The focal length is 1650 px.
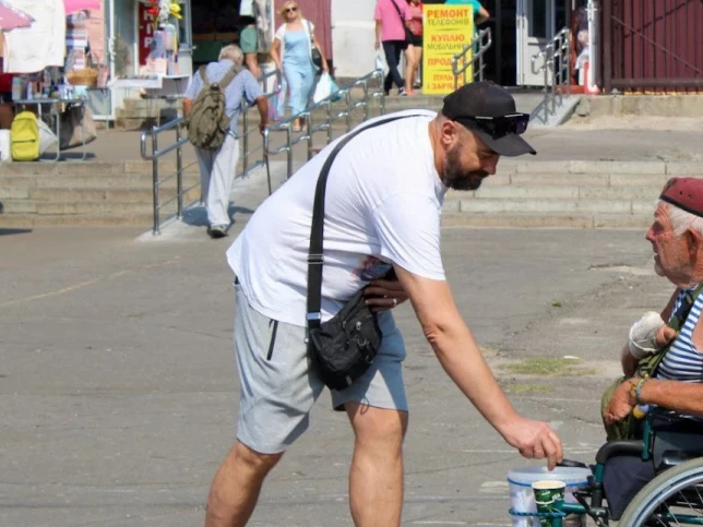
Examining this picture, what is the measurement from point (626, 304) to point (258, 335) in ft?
24.3

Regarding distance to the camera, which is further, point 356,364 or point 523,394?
point 523,394

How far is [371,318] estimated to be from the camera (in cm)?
476

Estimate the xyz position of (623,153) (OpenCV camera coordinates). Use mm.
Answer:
(3139, -1272, 19001)

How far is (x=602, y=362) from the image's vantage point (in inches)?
382

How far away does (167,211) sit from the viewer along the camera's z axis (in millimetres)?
17627

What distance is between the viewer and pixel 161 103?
26.9 metres

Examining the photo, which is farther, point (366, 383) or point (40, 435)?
point (40, 435)

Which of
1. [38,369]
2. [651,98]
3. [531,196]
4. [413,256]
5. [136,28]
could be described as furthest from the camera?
[136,28]

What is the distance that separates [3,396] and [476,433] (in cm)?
262

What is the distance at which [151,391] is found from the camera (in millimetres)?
9050

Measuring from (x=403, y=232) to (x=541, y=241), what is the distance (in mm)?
11211

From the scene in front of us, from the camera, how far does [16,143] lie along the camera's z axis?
19.1 metres

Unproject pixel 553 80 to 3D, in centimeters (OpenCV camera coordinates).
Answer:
(303, -274, 2469)

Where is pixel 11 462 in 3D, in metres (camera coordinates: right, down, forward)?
(-1.51, 0.88, 7.39)

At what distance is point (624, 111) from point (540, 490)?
18936 millimetres

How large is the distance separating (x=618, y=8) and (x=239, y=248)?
63.3ft

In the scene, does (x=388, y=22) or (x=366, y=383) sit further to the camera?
(x=388, y=22)

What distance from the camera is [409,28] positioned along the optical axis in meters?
24.8

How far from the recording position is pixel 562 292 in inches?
490

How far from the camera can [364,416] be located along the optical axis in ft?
15.9

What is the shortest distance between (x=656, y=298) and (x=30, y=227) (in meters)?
8.02

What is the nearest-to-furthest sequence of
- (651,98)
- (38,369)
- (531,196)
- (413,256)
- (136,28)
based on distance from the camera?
(413,256)
(38,369)
(531,196)
(651,98)
(136,28)
